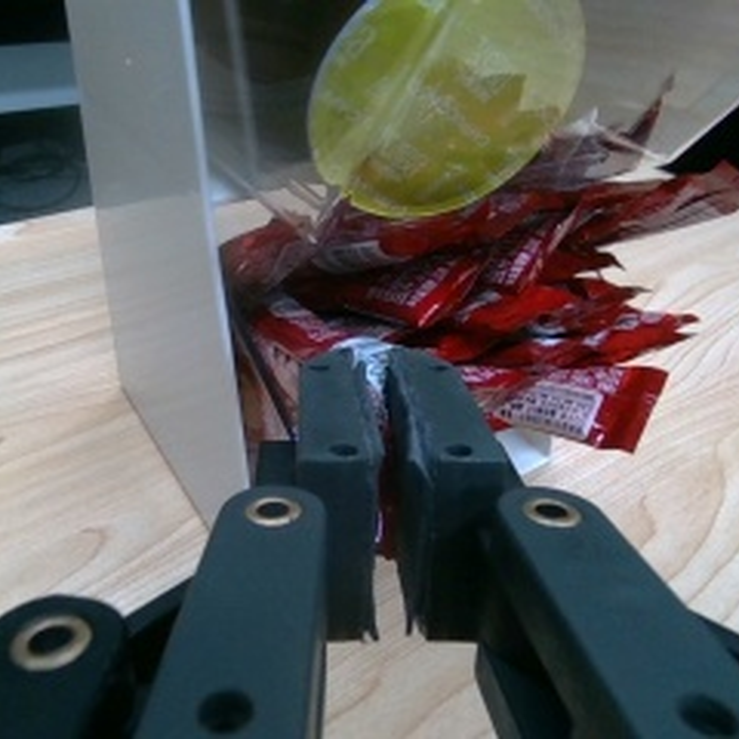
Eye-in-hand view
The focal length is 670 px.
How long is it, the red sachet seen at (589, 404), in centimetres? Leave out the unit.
3.6
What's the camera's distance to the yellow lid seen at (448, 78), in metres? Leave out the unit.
0.116
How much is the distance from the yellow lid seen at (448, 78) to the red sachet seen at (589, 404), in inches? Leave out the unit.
3.5
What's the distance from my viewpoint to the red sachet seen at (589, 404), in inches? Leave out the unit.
6.5
